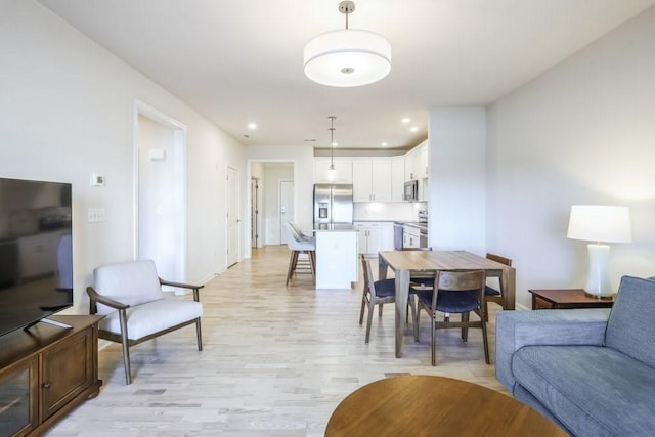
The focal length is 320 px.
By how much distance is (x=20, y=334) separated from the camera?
1.86 metres

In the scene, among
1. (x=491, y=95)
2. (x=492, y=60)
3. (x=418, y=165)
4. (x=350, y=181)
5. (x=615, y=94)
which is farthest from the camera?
(x=350, y=181)

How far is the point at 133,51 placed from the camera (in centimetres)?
295

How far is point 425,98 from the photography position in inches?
167

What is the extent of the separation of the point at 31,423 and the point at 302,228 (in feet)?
19.4

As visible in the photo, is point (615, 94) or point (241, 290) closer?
point (615, 94)

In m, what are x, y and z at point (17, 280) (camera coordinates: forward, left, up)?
(1.74, 1.67, -0.34)

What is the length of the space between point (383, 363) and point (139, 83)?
365 centimetres

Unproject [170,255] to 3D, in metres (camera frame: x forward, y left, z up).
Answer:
(4.43, 2.16, -0.51)

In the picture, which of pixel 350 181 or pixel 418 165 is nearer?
pixel 418 165

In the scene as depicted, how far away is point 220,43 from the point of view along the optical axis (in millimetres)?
2791

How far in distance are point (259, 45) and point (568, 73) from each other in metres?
2.92

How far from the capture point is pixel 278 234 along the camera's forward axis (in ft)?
33.6

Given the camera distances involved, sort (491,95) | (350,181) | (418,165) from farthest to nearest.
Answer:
(350,181) > (418,165) > (491,95)

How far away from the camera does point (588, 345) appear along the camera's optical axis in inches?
72.9

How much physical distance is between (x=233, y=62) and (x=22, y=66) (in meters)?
1.60

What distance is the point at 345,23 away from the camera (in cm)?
245

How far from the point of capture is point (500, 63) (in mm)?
3227

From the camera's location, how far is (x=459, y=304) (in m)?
2.62

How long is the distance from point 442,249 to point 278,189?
6.57m

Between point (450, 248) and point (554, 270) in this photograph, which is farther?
point (450, 248)

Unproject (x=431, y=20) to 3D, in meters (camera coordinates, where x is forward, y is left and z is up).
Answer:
(2.45, -0.79, 1.50)

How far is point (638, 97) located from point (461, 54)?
4.52ft
